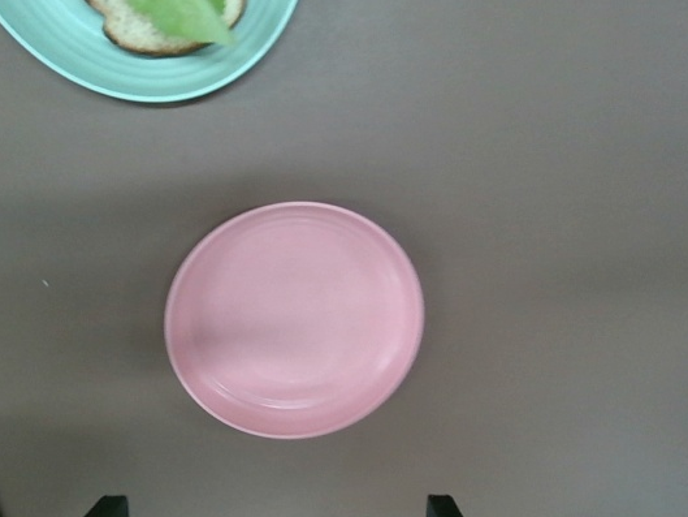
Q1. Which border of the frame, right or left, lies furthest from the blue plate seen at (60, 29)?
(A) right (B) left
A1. (A) right

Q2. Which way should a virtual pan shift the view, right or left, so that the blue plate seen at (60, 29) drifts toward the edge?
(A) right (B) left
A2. (A) right

